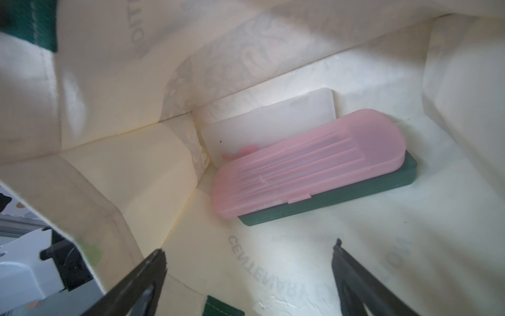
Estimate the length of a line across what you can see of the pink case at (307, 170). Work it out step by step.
Physical size ≈ 7.7 cm
Edge pixels: (296, 136), (315, 193)
Apparent size = √((315 − 296)² + (193 − 136)²) = 60 px
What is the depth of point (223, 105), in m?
0.27
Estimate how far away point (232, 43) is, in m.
0.18
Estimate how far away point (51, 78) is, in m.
0.10
